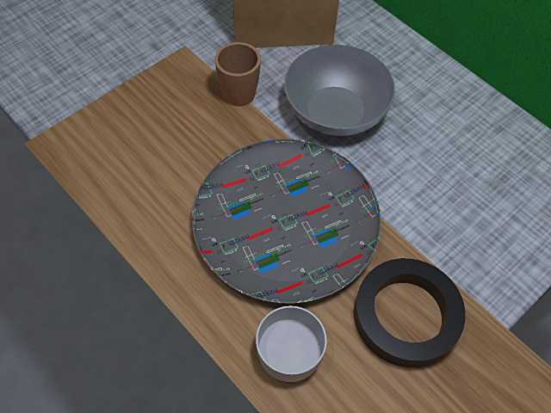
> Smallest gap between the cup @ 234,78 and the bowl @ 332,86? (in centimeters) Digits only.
3
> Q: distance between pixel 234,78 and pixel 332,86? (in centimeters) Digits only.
14
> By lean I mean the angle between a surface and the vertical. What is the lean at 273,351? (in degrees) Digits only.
90
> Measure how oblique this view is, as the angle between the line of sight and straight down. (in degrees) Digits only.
31
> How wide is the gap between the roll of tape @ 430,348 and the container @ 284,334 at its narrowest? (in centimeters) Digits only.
4
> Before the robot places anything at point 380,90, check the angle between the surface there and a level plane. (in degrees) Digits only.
55
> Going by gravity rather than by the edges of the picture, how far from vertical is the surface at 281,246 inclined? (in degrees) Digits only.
90
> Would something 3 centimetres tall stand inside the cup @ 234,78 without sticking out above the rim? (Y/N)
Y
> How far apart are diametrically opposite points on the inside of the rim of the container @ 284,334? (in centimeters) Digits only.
7
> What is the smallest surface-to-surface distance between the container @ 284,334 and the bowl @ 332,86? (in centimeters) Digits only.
22
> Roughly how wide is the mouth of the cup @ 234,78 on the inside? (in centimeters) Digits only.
5
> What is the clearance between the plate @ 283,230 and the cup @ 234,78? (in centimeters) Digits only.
7
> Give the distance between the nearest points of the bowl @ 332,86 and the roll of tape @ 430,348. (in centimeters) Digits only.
16
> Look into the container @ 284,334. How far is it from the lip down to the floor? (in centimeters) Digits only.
3
